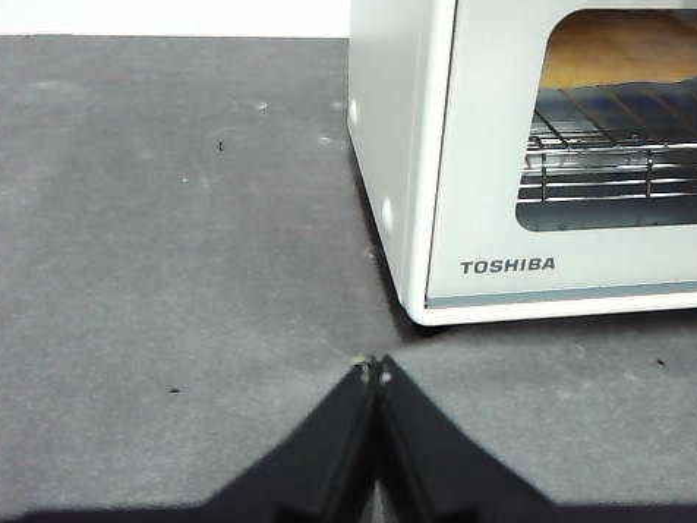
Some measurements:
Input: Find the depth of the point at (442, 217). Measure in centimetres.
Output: 25.6cm
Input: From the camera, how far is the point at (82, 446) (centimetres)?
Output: 26.0cm
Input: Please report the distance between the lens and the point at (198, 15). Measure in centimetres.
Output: 69.0cm
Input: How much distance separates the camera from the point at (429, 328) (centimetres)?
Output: 31.8cm
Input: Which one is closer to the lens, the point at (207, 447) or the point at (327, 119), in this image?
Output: the point at (207, 447)
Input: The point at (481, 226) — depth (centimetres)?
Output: 26.1cm
